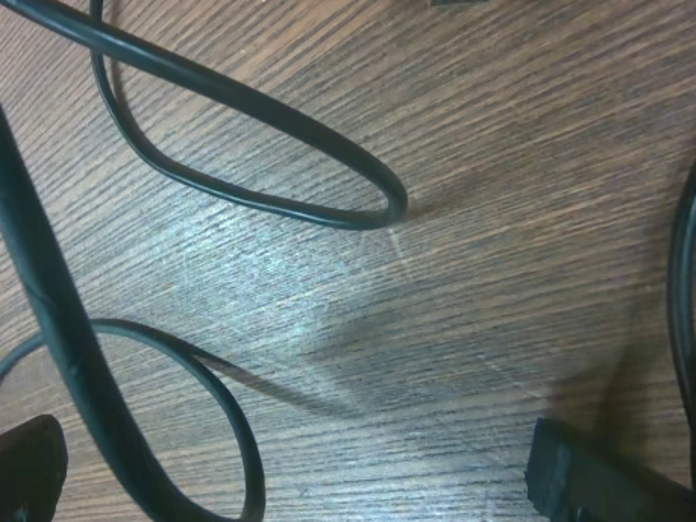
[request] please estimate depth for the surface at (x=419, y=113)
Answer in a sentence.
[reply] It's about 4.2 inches away.
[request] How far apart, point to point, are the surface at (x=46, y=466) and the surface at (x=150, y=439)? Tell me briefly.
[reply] About 3.1 inches apart.
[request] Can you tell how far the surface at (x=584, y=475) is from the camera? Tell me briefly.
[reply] About 3.2 inches from the camera.
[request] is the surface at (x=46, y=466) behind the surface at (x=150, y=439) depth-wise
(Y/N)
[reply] N.
